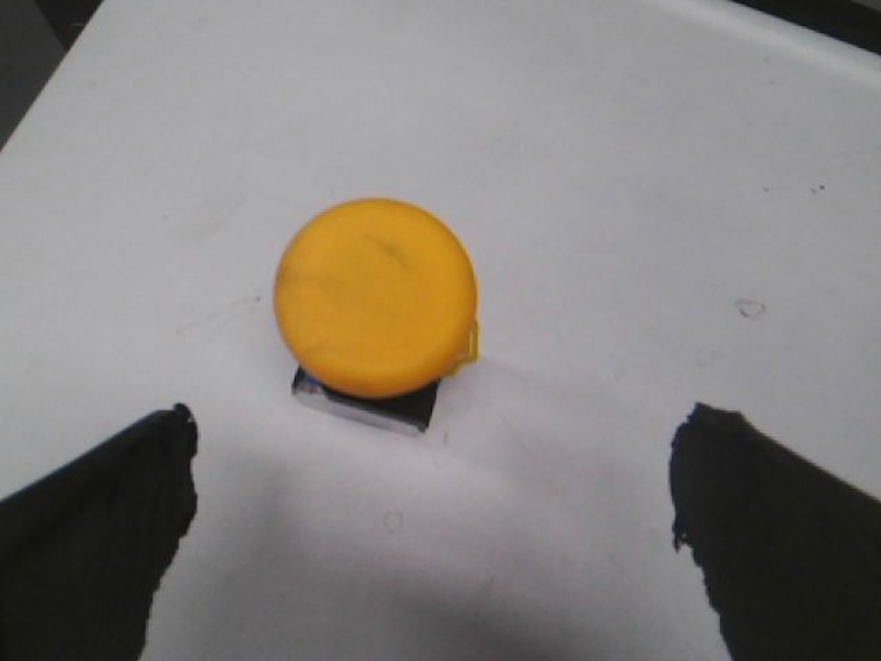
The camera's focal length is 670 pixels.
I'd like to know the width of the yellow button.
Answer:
3.7 centimetres.
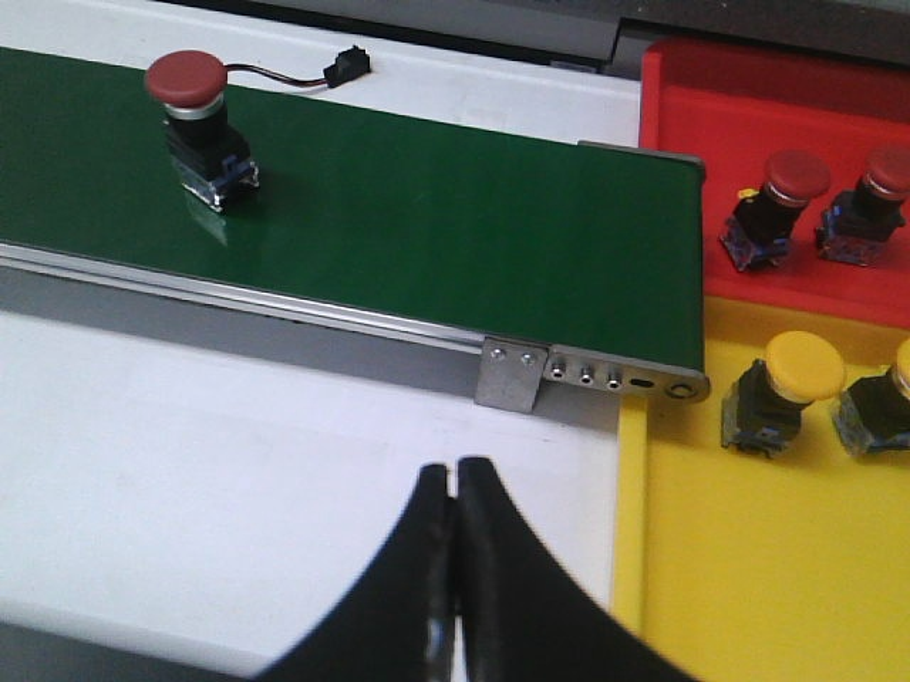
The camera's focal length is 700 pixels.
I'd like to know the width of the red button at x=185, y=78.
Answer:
3.7 centimetres.
